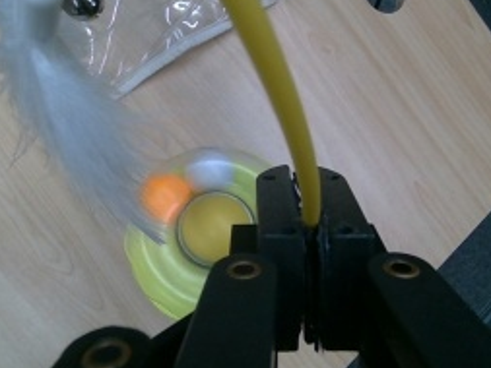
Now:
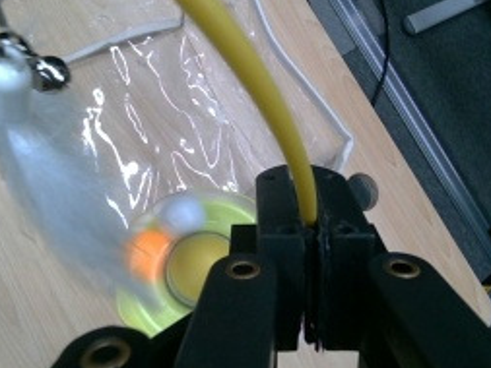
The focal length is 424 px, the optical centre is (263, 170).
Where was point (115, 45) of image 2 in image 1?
out of view
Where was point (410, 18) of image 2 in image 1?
out of view
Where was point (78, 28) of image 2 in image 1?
out of view
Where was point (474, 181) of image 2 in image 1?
out of view
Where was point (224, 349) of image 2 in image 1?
on the gripper
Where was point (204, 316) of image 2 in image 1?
on the gripper
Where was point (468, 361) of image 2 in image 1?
on the gripper
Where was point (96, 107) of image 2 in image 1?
out of view
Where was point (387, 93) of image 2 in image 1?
out of view
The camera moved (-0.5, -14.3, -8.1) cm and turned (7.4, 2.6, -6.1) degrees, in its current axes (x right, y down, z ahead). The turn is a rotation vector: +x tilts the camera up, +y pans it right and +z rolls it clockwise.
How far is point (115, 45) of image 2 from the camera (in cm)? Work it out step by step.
In image 1: out of view, so can't triangulate
Depth by eye ≈ 46.7 cm
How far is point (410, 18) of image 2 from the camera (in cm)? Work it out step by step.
In image 1: out of view, so can't triangulate
Depth by eye ≈ 144.3 cm
